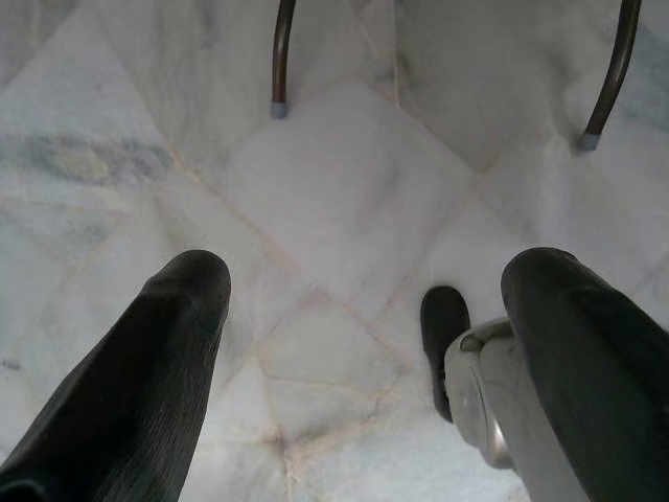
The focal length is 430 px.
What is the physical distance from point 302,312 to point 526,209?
362 millimetres

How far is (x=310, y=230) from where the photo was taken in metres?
0.64

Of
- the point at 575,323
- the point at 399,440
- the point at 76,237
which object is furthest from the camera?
the point at 76,237

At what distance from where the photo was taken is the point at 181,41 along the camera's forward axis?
0.69 meters

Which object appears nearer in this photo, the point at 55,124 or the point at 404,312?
the point at 404,312

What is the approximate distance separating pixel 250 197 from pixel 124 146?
0.23 meters

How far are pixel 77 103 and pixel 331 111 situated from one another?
1.388 ft

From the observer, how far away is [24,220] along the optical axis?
2.246 ft

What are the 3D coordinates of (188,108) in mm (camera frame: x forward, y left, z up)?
(674, 239, 223)

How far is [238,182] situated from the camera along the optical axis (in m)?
0.66

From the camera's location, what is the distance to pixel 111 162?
67.8 cm

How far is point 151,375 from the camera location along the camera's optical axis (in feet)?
0.20

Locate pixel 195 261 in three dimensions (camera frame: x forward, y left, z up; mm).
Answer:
(93, 31, -3)

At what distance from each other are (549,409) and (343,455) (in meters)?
0.59

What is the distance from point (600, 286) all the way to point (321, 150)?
1.950 ft

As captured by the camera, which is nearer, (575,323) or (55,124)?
(575,323)

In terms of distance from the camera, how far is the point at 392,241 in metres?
0.63

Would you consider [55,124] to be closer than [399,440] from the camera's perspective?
No

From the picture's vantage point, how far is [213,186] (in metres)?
0.66

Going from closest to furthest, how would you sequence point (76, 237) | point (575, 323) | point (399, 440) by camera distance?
point (575, 323), point (399, 440), point (76, 237)

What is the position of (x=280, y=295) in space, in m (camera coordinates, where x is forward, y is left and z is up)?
(0.635, 0.087, -0.071)

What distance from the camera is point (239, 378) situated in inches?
24.89

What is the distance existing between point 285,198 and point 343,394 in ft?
1.00
